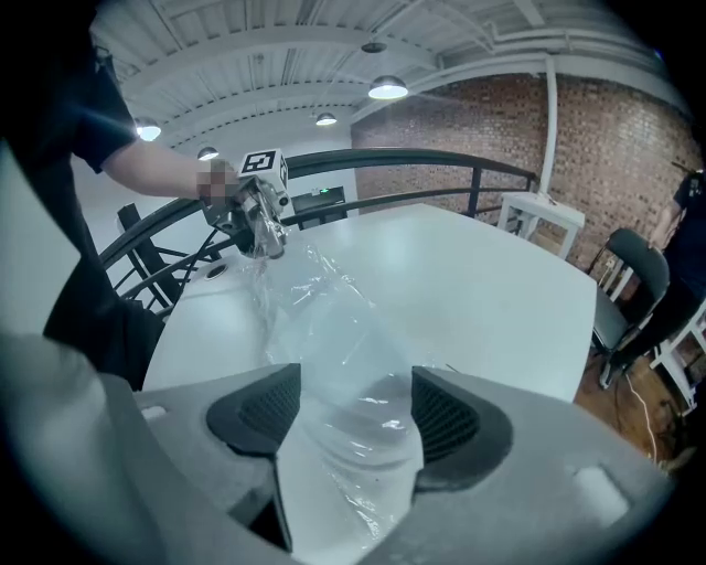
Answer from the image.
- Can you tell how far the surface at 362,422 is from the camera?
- around 107 mm
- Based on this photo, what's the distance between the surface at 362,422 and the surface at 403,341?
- around 85 mm
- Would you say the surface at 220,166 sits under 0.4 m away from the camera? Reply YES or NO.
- YES
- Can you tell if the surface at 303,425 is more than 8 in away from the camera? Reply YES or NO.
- NO
